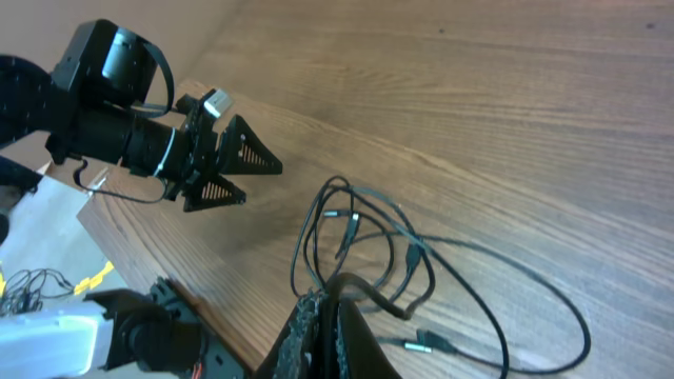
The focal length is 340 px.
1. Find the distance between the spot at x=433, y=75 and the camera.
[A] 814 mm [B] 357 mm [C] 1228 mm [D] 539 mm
[D] 539 mm
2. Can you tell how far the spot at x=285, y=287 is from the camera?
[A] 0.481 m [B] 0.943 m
[A] 0.481 m
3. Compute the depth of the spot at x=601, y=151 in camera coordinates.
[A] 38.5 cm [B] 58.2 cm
[A] 38.5 cm
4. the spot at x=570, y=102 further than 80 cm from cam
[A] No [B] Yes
[A] No
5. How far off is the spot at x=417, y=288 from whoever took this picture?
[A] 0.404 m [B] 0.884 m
[A] 0.404 m
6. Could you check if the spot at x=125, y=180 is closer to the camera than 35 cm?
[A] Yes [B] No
[B] No
